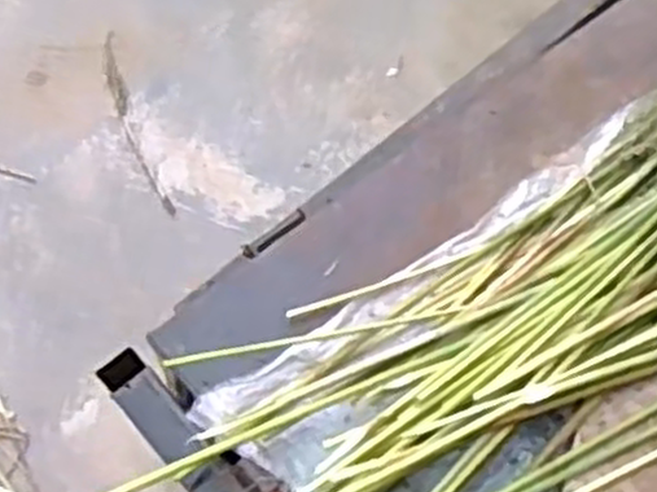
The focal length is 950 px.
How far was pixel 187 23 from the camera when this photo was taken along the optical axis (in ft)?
6.058

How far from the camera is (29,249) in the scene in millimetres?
1609

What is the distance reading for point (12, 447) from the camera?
56.14 inches

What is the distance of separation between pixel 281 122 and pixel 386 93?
202 millimetres

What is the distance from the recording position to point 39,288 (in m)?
1.579

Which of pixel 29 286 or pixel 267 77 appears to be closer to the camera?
pixel 29 286

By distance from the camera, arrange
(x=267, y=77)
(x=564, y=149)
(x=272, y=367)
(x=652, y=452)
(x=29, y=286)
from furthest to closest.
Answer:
(x=267, y=77), (x=29, y=286), (x=564, y=149), (x=272, y=367), (x=652, y=452)

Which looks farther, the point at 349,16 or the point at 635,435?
the point at 349,16

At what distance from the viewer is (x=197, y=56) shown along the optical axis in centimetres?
180.5

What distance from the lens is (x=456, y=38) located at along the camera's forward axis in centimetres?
182.1

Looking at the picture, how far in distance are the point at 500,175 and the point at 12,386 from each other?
850 millimetres

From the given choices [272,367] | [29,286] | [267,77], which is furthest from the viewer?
[267,77]

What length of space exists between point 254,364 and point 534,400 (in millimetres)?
263

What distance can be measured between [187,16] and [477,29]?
56.0 centimetres

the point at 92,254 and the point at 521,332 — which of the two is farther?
the point at 92,254

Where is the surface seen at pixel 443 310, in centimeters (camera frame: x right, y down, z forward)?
(11.3, 6.3, 92.1)

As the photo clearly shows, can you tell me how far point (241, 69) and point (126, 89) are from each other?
8.18 inches

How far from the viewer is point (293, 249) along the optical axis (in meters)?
0.957

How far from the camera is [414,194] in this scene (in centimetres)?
98.1

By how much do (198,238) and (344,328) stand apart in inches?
29.93

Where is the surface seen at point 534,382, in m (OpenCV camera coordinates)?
(0.183, 0.121, 0.828)

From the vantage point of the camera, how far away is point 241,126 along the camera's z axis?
1720mm

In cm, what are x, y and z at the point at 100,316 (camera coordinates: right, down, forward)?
(-35.7, 11.1, 157.5)
